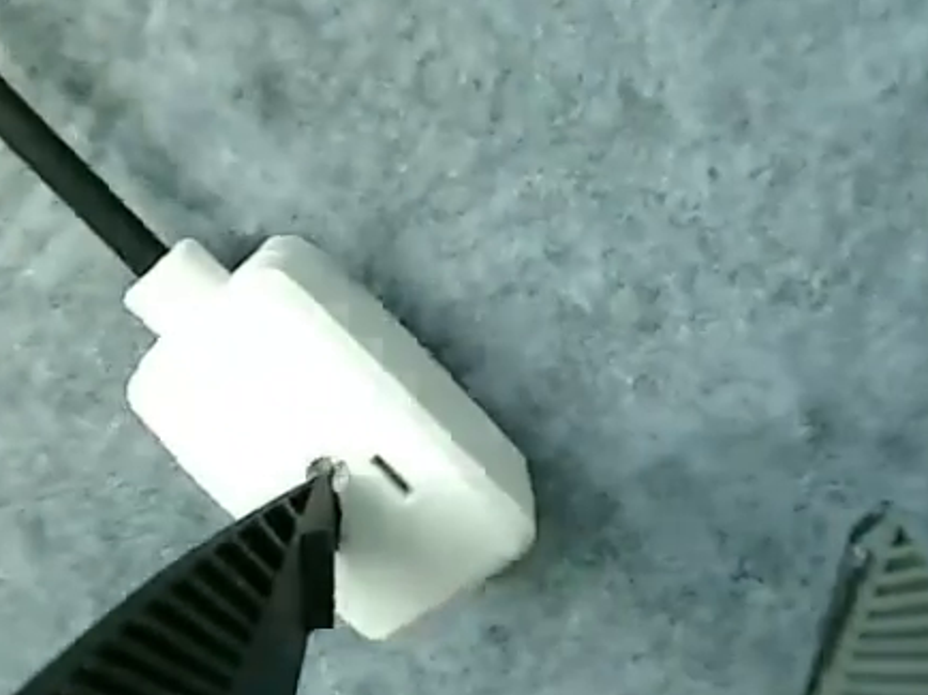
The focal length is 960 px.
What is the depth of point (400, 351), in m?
0.119
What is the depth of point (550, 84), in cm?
11.0
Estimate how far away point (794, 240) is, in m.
0.117
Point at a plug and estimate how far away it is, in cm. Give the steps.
Location: (276, 373)
Edges: (158, 263), (478, 583)
Apparent span = sqrt((478 - 158)**2 + (583 - 263)**2) = 453 px
Physical span ~ 5.7 cm
Distance = focal length * physical span / apparent span = 960 * 5.7 / 453 = 12.1 cm
